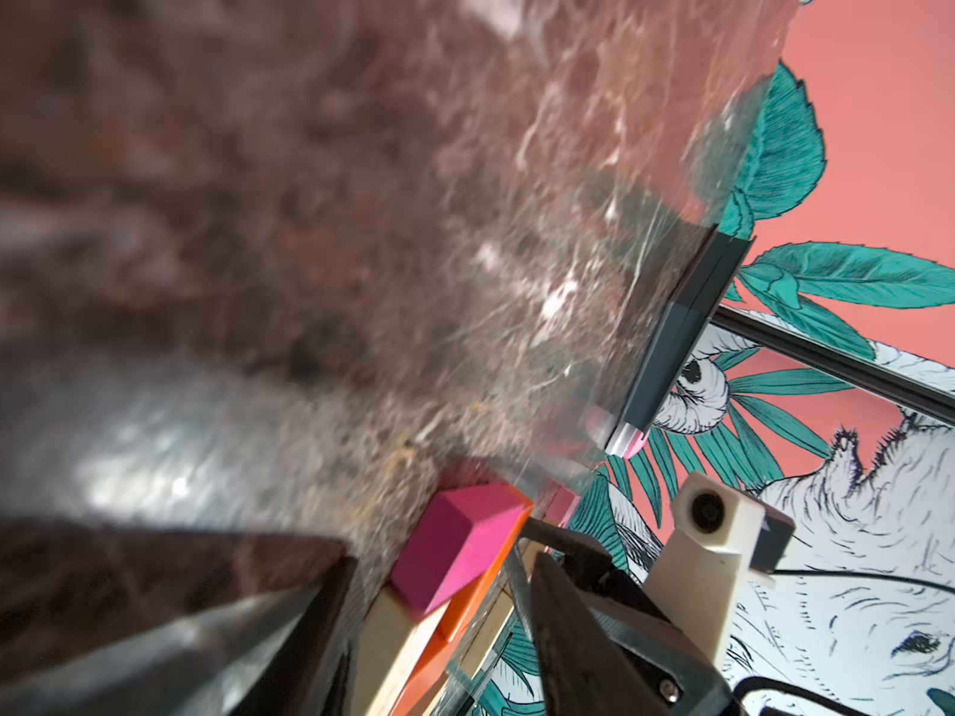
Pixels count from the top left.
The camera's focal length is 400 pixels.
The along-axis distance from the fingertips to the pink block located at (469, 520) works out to 18 millimeters.
